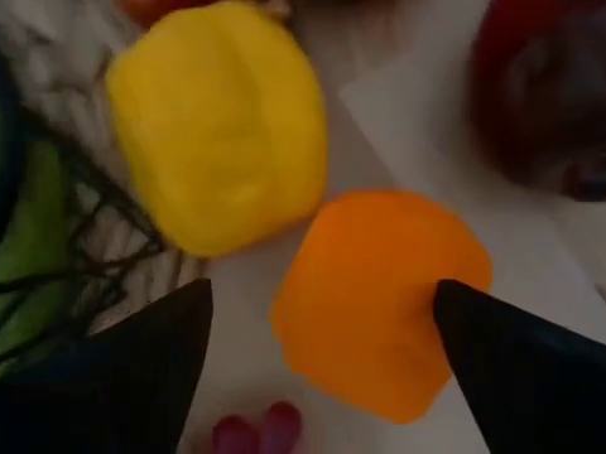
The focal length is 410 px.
nearer the camera? pixel [568, 275] or the orange seen at [379, 303]
Answer:
The orange seen at [379, 303].
nearer the camera? the yellow pepper seen at [224, 120] or pixel [302, 384]
Answer:
The yellow pepper seen at [224, 120].
nearer the camera? pixel [52, 255] or pixel [390, 232]
Answer:
Pixel [390, 232].
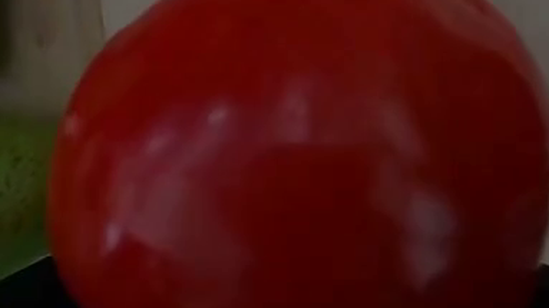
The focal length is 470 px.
nearer the camera? pixel [66, 66] or pixel [126, 70]
Answer:
Pixel [126, 70].
nearer the camera? pixel [346, 212] or pixel [6, 185]
Answer:
Pixel [346, 212].
